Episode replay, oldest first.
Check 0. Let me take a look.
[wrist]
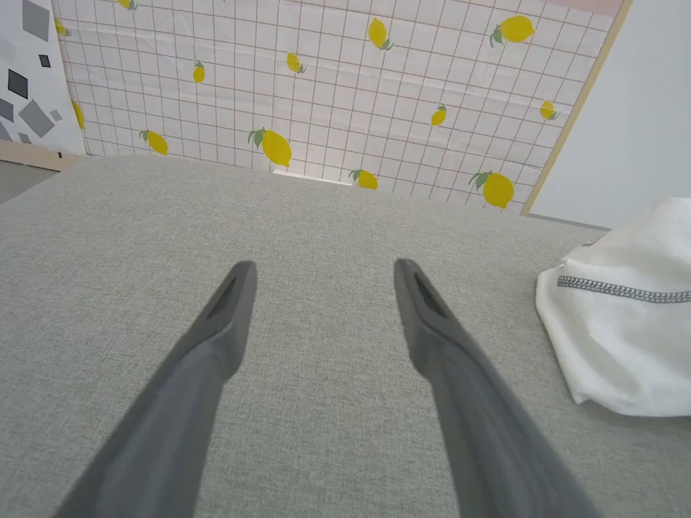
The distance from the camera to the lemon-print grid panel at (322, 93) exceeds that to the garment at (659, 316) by 600 mm.
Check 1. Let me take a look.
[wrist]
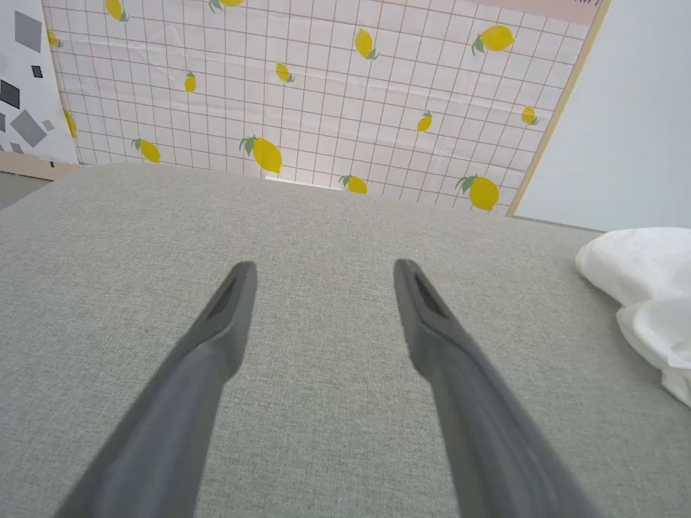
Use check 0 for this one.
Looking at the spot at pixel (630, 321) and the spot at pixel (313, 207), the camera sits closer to the spot at pixel (630, 321).
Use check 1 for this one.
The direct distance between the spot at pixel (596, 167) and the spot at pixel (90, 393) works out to 1306 mm.
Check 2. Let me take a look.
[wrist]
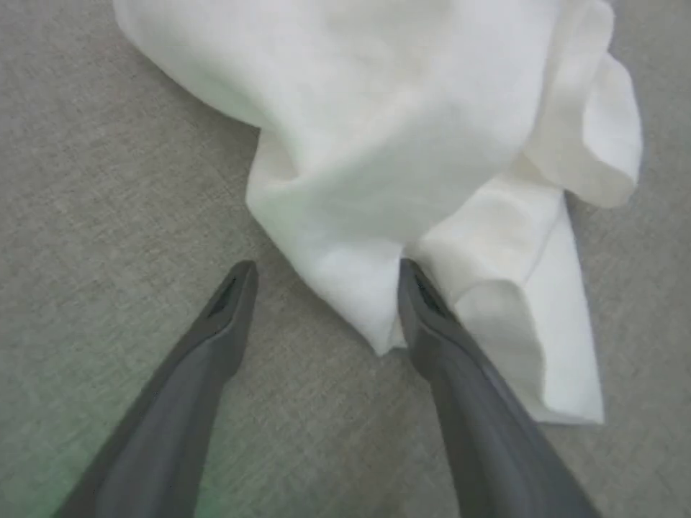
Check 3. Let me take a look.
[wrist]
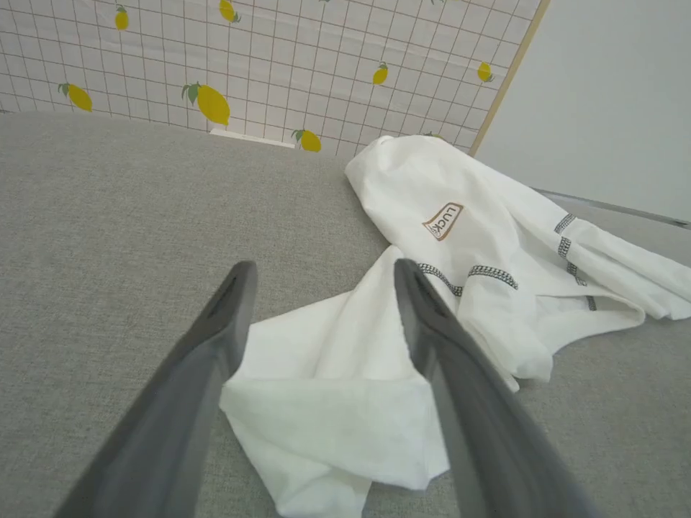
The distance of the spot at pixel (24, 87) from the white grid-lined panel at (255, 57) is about 594 mm.
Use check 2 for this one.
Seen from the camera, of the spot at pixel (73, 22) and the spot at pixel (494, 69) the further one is the spot at pixel (73, 22).
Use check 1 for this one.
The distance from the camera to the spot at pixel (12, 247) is 258 mm.
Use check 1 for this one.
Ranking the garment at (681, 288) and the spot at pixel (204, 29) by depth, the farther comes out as the spot at pixel (204, 29).
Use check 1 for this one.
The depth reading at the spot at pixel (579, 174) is 1097 mm.
